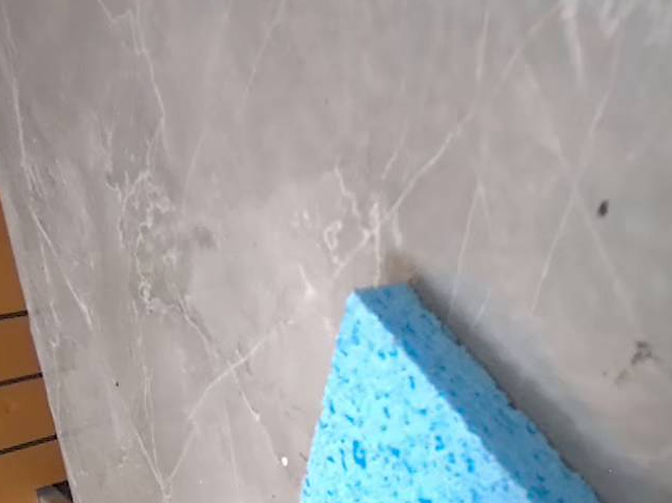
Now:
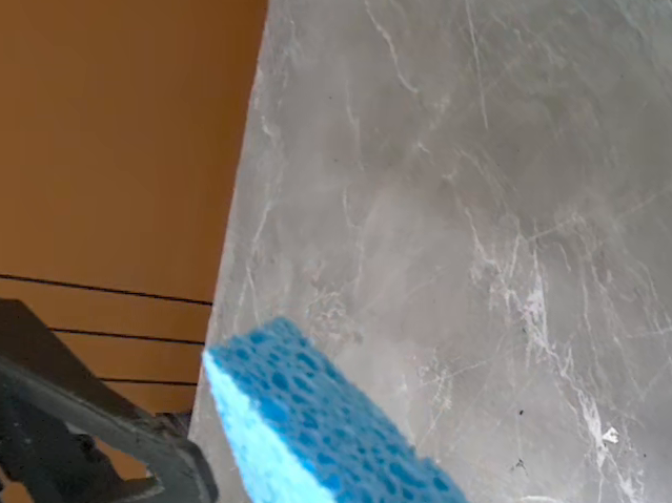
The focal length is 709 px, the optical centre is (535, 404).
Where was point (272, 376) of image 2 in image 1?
moved
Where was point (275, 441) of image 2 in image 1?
moved
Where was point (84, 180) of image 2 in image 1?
out of view
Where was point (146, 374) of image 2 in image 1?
out of view
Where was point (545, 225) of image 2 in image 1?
out of view
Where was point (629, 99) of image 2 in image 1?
out of view
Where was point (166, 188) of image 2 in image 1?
out of view
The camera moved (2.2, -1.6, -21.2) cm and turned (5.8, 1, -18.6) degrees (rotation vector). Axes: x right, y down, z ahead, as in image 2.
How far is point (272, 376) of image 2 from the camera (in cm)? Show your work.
Match in image 1: it moved, so can't triangulate
Estimated depth ≈ 9.9 cm
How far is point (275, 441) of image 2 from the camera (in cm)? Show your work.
Match in image 1: it moved, so can't triangulate
Estimated depth ≈ 9.5 cm
